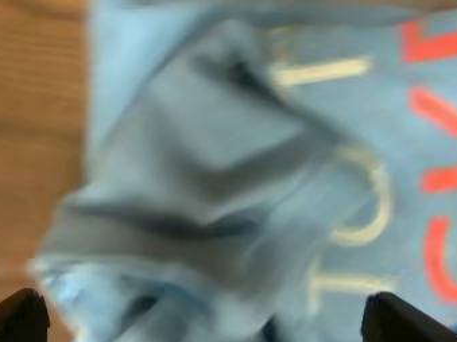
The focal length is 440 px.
Looking at the image, is the light blue T-shirt at x=289, y=144 situated on the gripper's left or right?
Right
What is the projected distance from the fingertips to the light blue T-shirt at x=289, y=144 along the approach direction? Report lengths in centimeters.
9.3 centimetres
